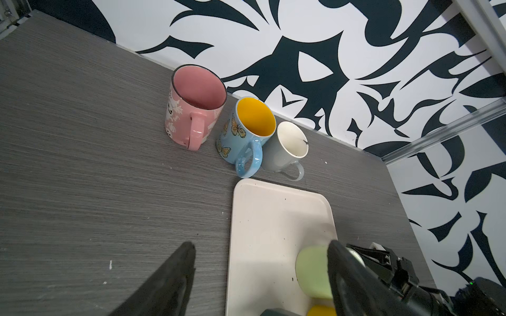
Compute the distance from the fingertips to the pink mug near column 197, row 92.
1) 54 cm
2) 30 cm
2
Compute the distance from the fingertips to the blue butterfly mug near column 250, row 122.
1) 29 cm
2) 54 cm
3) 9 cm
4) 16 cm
1
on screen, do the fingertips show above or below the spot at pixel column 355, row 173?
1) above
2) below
2
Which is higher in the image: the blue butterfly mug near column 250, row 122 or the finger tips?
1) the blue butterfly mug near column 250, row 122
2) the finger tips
1
